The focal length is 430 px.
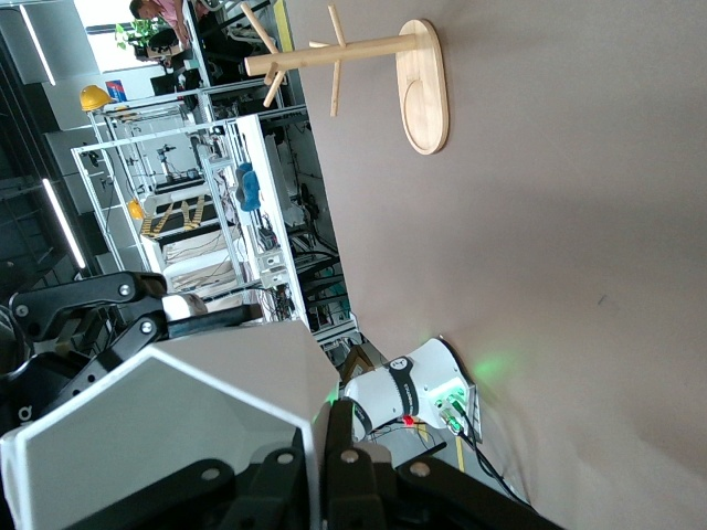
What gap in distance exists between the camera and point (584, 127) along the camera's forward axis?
0.483m

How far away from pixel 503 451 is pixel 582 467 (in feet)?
0.765

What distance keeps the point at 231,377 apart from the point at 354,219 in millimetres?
1184

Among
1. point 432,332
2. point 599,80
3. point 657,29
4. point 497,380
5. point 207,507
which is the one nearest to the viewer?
point 207,507

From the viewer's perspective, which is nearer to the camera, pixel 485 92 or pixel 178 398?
pixel 178 398

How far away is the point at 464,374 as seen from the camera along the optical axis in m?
0.932

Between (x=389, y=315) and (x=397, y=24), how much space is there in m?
0.773

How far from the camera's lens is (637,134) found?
1.407 ft

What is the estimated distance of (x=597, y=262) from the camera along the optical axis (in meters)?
0.523

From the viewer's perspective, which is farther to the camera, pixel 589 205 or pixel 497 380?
pixel 497 380

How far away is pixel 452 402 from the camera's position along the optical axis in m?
0.922

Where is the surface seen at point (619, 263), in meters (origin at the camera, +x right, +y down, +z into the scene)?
(0.306, -0.004, 0.493)

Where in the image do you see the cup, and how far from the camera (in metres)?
[187,420], 0.181 metres

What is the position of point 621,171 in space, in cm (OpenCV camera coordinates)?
(28.6, -10.3, 45.7)

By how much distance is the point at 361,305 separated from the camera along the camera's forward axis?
4.938 feet

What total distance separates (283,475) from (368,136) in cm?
100.2

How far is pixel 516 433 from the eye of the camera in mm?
808

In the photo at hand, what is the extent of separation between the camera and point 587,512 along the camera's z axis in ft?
2.234
